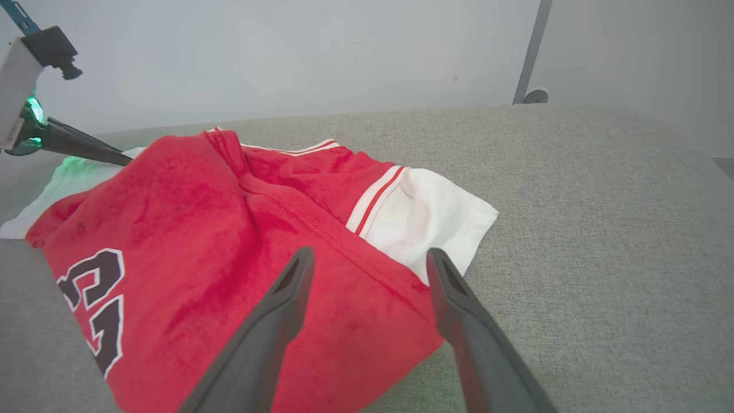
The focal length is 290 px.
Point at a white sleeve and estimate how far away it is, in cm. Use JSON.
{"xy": [429, 214], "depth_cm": 19.9}
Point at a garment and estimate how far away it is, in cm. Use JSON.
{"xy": [169, 244], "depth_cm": 18.5}
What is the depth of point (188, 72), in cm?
48.6
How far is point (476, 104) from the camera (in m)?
0.49
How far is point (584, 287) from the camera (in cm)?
18.0
